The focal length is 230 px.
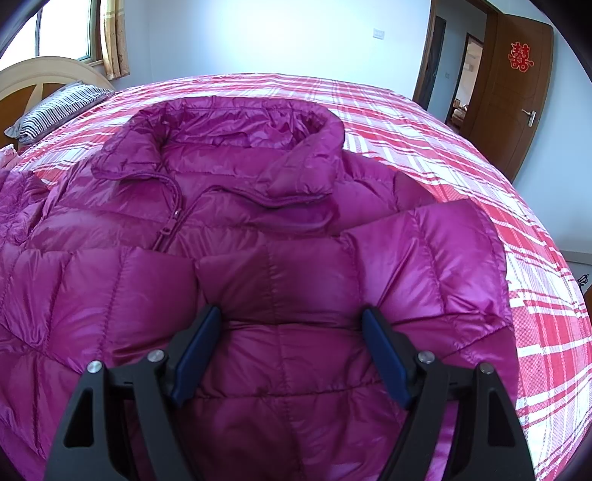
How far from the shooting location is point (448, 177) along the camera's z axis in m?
0.259

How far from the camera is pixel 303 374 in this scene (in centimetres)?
8.5

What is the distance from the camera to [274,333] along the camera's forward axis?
99mm

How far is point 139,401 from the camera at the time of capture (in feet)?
0.138

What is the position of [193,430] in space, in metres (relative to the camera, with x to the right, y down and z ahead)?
(-0.040, 0.075, 0.062)

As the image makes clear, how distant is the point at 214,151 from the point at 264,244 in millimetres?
146

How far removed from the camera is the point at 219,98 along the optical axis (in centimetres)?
21.6

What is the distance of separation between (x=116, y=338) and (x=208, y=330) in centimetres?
4.6

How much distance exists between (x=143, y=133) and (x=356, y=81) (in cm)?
203.7

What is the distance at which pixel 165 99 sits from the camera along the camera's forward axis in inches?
19.23

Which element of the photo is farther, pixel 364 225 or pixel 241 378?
pixel 364 225

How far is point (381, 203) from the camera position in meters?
0.156

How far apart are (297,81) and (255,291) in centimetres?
87.2

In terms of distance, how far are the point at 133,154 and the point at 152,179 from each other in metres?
0.036

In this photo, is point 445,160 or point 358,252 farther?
point 445,160

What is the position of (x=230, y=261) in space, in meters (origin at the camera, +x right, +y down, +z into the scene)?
(-0.032, 0.010, 0.112)

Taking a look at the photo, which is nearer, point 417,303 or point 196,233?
point 417,303

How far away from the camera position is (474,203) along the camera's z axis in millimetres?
130

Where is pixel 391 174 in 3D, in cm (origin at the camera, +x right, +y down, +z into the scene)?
(8.6, -6.0, 19.1)

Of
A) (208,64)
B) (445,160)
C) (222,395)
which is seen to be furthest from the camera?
(208,64)

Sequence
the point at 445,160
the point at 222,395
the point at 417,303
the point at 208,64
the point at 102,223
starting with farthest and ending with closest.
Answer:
the point at 208,64 > the point at 445,160 > the point at 102,223 > the point at 417,303 > the point at 222,395

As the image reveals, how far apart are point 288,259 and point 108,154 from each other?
7.20 inches

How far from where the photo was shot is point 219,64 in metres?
1.503
